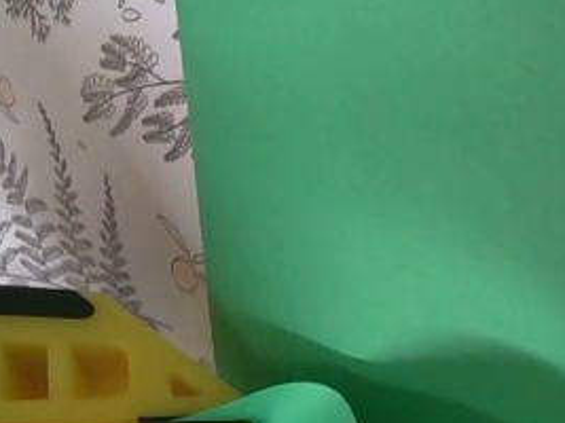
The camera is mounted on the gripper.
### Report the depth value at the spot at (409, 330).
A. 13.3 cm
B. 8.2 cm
A

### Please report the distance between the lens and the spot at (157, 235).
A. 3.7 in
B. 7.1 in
B

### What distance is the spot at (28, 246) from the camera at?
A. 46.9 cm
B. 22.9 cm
B

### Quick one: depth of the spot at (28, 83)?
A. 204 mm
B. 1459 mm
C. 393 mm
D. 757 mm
A

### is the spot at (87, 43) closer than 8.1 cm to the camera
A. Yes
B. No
B

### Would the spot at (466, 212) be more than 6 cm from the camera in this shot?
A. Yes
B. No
A

